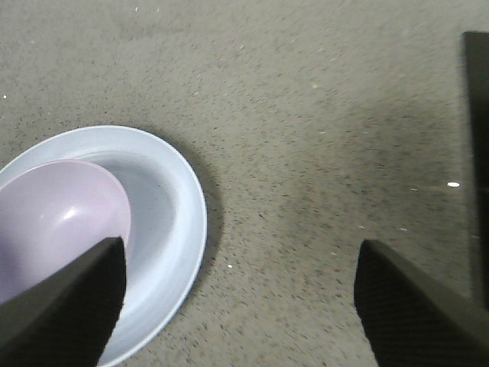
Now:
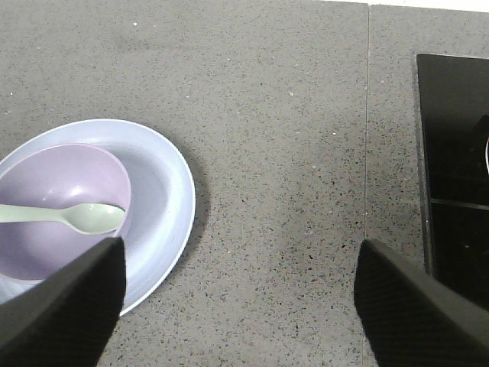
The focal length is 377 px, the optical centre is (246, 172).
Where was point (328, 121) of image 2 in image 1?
[358, 118]
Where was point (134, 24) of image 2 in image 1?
[135, 8]
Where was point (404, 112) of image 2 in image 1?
[447, 103]
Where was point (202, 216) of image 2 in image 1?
[215, 235]
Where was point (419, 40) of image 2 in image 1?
[466, 13]
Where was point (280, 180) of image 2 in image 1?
[302, 191]
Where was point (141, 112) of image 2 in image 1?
[145, 113]
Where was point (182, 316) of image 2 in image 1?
[196, 351]
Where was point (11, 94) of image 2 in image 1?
[4, 97]
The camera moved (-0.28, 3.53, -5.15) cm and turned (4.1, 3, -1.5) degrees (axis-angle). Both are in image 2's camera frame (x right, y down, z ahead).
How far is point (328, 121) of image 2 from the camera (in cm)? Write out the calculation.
Same point in image 1: (358, 118)
Lens distortion: small
Corrected for the turn = (358, 118) rotated by (-4.1, -3, 1.5) degrees = (337, 148)
Shift in y = 148 - 121 = 27 px
Pixels from centre = 148 - 172 = -24 px
Depth = (focal length * move down - pixels from centre * move ahead) / shift = (377 * 3.53 - (-24) * (-5.15)) / 27 = (1330.81 - 123.6) / 27 = 1207.21 / 27 = 44.7 cm
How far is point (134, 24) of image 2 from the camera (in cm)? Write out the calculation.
Same point in image 1: (135, 8)
Lens distortion: small
Corrected for the turn = (135, 8) rotated by (-4.1, -3, 1.5) degrees = (121, 34)
Shift in x = 121 - 134 = -13 px
Pixels from centre = 121 - 246 = -125 px
Depth = (focal length * move right - pixels from centre * move ahead) / shift = (377 * (-0.28) - (-125) * (-5.15)) / (-13) = (-105.56 - 643.75) / (-13) = -749.31 / (-13) = 57.6 cm
